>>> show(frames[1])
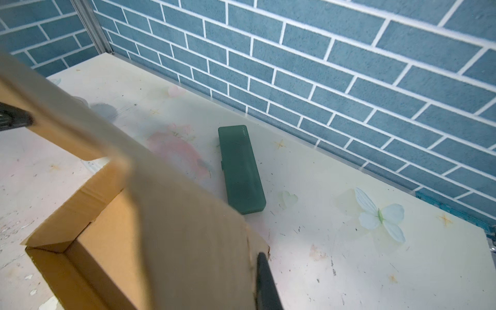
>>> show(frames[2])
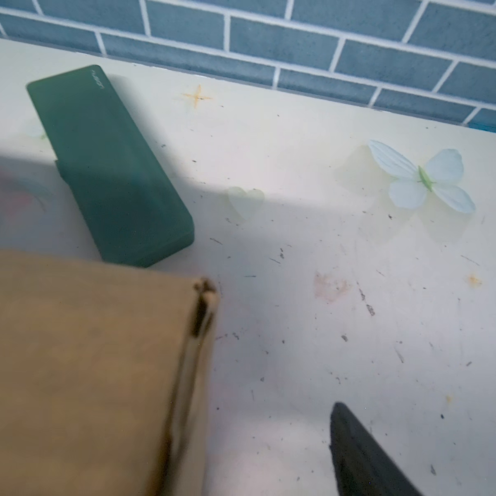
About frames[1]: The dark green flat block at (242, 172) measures 3 inches across.
